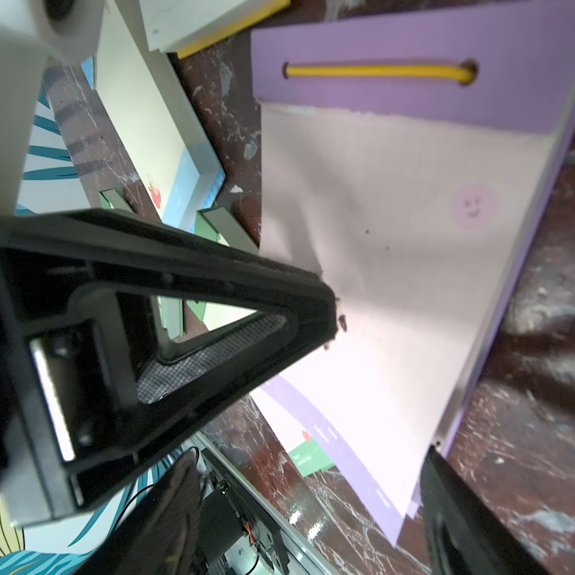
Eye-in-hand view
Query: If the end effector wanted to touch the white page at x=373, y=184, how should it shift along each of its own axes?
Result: right: 1.8 centimeters, up: 7.0 centimeters and forward: 3.3 centimeters
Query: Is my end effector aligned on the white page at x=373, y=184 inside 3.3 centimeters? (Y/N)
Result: N
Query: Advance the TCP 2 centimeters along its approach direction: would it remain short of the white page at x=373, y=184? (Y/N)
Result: Y
